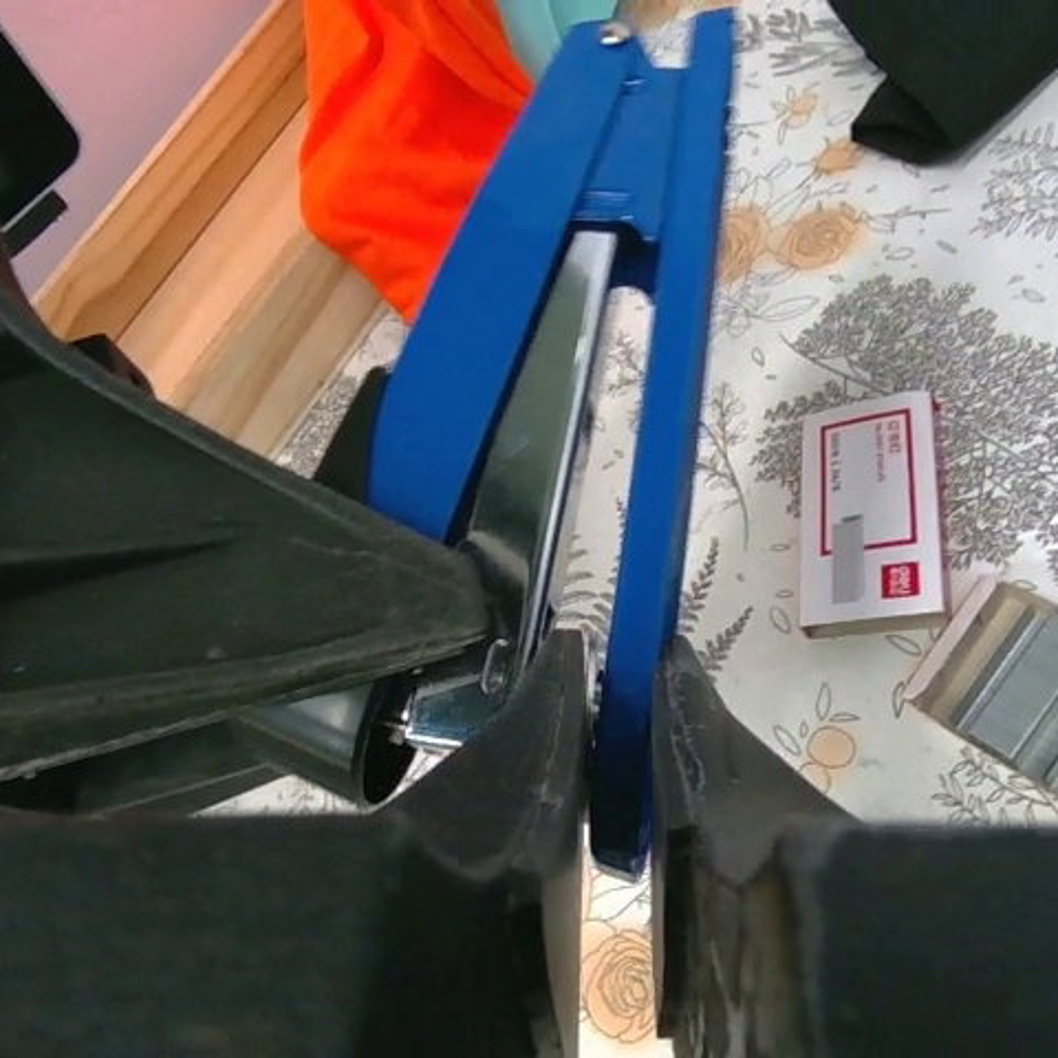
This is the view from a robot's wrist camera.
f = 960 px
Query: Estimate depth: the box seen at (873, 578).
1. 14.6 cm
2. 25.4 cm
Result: 2.
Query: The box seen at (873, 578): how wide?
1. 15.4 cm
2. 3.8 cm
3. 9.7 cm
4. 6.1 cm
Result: 2.
